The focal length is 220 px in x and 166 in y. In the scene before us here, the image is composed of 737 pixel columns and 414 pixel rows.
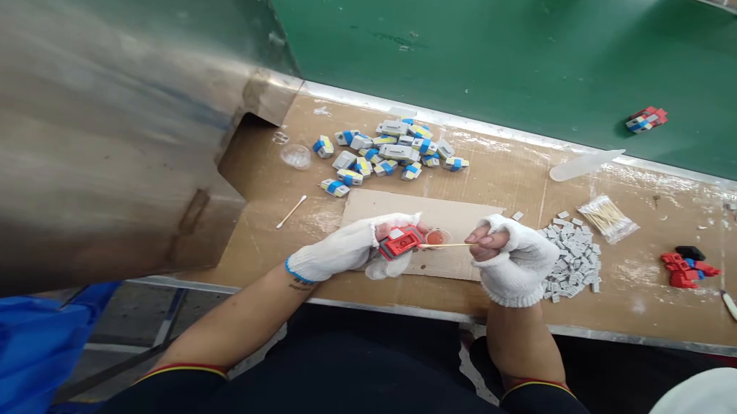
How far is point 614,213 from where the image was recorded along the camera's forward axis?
0.312m

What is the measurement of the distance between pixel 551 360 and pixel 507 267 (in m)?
0.218

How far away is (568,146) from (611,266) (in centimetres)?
28.7

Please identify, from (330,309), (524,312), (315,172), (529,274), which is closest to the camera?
(529,274)

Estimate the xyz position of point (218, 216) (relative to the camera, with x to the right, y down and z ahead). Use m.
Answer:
(-0.177, 0.016, 0.303)

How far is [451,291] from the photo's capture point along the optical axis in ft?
1.005

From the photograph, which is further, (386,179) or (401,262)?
(386,179)

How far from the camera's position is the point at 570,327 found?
0.288m

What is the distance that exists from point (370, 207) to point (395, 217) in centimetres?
10.0

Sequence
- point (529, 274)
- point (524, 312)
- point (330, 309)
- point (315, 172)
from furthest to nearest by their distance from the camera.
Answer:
point (315, 172)
point (330, 309)
point (524, 312)
point (529, 274)

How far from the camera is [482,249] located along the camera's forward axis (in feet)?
0.584

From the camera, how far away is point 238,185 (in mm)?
358

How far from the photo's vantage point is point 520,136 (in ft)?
1.215

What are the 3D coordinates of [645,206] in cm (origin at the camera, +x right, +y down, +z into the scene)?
(50.2, -0.3, 33.2)

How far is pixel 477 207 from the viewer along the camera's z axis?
0.334m

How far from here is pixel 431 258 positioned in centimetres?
31.3

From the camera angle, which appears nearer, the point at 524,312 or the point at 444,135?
the point at 524,312

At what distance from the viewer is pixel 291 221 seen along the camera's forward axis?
0.341 metres

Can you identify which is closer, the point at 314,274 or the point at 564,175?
the point at 314,274

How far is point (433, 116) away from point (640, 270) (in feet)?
1.658

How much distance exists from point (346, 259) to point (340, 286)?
117mm

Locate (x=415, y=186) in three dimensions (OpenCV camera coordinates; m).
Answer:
(0.073, -0.043, 0.347)

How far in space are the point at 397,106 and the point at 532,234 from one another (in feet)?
1.135
